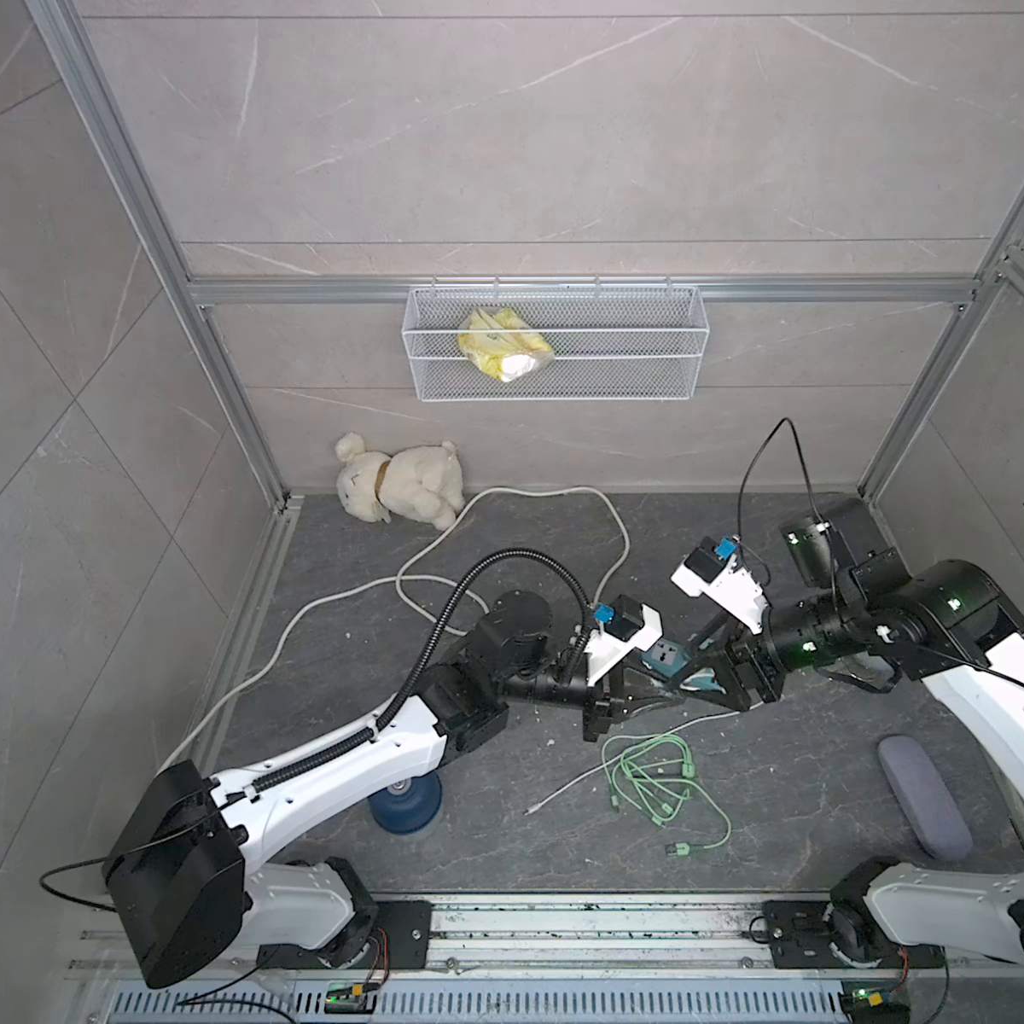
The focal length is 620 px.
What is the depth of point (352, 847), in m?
0.819
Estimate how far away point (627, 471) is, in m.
1.227
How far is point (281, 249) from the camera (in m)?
0.905
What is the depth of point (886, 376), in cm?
107.0
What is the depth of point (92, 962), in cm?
74.3
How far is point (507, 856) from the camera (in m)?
0.810
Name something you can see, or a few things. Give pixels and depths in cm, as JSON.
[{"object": "yellow packet in basket", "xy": [497, 339], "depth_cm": 87.1}, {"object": "aluminium base rail", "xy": [714, 957], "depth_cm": 74.3}, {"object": "white plush teddy bear", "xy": [421, 482], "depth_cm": 111.2}]
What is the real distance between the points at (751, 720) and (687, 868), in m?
0.238
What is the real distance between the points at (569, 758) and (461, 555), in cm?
42.1
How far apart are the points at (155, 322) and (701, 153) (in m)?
0.796
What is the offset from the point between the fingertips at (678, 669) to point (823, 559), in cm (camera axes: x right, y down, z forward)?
9.2, -11.5, -12.3
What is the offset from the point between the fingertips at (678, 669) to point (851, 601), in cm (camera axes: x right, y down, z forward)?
10.3, -8.3, -14.7
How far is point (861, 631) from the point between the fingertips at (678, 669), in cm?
19.8
